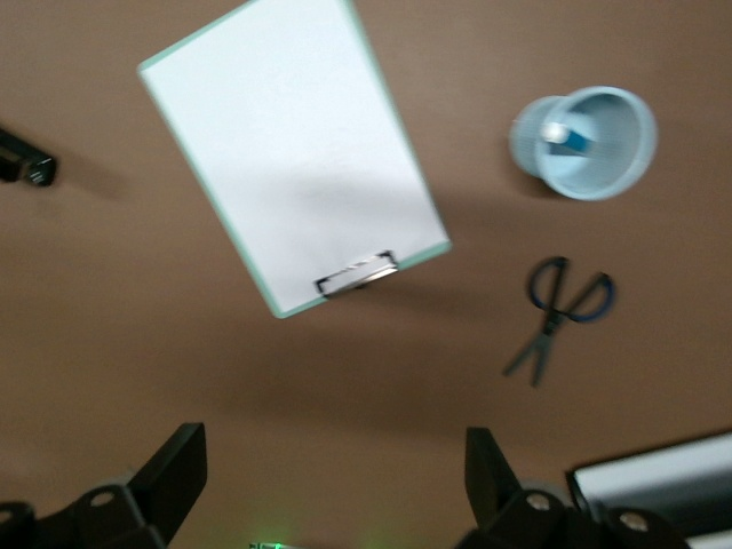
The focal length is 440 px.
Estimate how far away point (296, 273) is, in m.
0.51
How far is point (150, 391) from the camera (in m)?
0.58
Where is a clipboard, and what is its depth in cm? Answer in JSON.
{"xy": [272, 100], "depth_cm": 45.6}
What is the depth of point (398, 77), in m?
0.45
